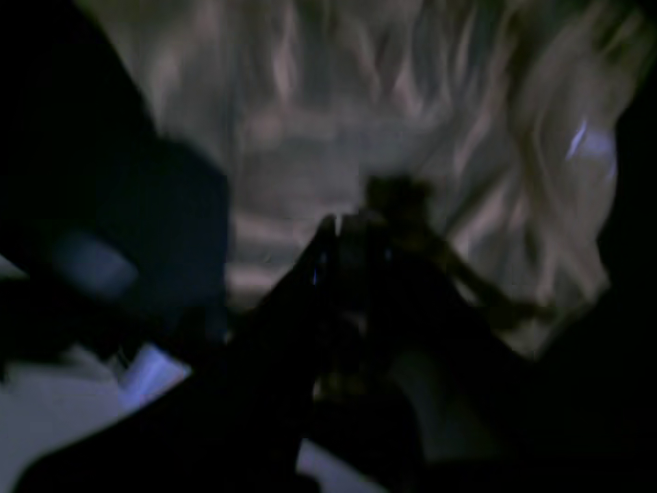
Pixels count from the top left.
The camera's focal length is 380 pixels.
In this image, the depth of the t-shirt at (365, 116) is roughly 0.21 m.
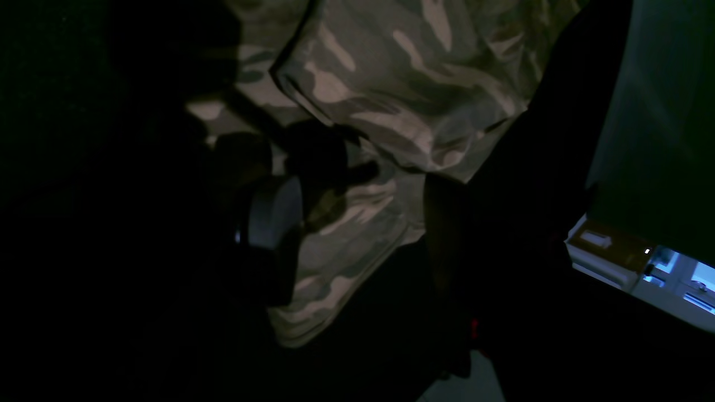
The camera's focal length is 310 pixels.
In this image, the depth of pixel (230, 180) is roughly 0.15 m.
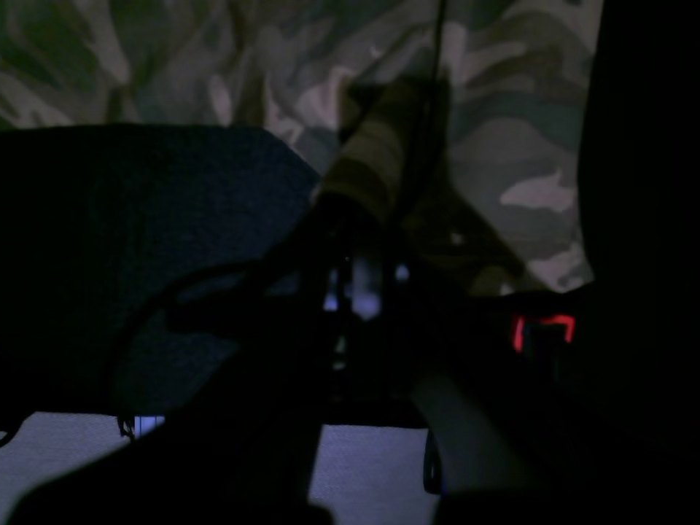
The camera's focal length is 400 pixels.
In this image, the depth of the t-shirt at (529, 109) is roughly 0.16 m.
